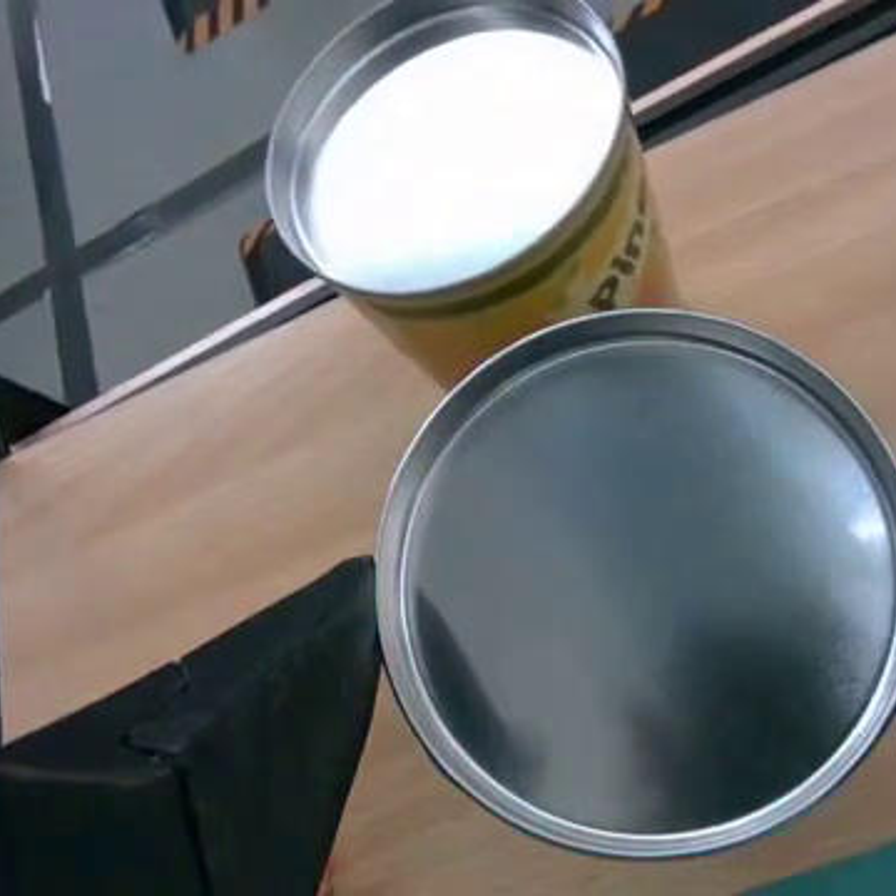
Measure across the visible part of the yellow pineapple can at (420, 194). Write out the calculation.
Real size ≈ 6.5 cm
Edges: (288, 243), (631, 117)
Size in pixels = sqrt((631 - 288)^2 + (243 - 117)^2) = 365 px
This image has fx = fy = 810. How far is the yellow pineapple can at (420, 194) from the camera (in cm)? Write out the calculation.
Distance = focal length * real size / size in pixels = 810 * 6.5 / 365 = 14.4 cm
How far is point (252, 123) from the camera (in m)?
1.569
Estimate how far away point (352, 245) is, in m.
0.142
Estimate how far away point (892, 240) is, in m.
0.217
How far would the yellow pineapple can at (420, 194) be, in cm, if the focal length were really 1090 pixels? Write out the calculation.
Distance = focal length * real size / size in pixels = 1090 * 6.5 / 365 = 19.4 cm
